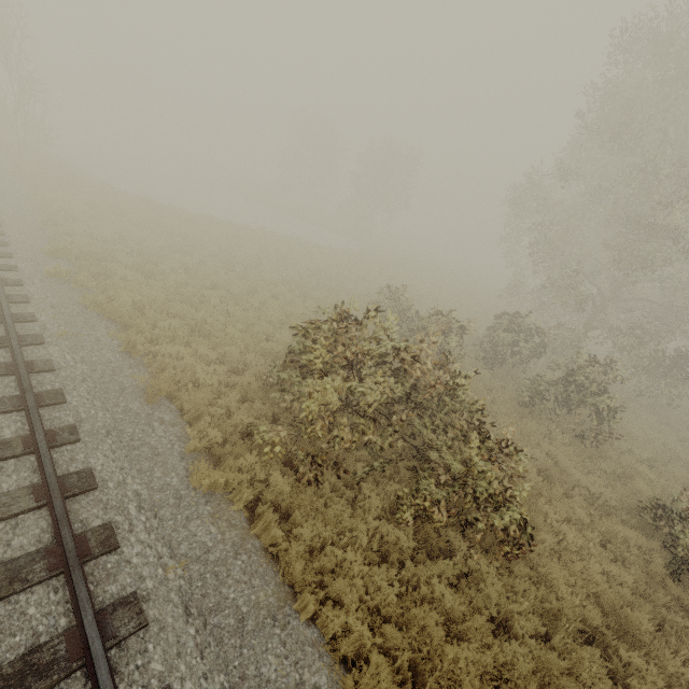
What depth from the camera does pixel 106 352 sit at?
7.91 m

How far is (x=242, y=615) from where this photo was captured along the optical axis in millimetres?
4324

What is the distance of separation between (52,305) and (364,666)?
10.2m

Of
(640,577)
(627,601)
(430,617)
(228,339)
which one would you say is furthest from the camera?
(228,339)

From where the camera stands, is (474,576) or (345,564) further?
(474,576)

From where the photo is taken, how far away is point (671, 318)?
21375mm

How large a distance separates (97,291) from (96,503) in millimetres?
8038

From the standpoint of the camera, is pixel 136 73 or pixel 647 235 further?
pixel 136 73

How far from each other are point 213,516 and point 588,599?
23.3ft

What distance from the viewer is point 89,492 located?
491 centimetres

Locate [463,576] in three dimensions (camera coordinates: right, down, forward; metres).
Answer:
(2.12, 4.14, 6.14)

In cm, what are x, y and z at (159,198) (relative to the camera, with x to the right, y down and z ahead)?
(-1459, -1153, 2722)

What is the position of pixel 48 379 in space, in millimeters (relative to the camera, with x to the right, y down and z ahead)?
(-5559, 658, 6480)

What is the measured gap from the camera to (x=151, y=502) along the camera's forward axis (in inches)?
205

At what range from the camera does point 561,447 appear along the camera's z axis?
1069 centimetres

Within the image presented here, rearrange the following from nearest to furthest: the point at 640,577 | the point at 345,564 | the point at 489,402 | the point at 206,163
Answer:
the point at 345,564, the point at 640,577, the point at 489,402, the point at 206,163

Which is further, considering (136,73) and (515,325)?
(136,73)

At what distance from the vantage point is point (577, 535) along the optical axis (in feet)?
24.1

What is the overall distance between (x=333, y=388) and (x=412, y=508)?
2.73 metres

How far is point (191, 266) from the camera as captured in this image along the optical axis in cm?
1505
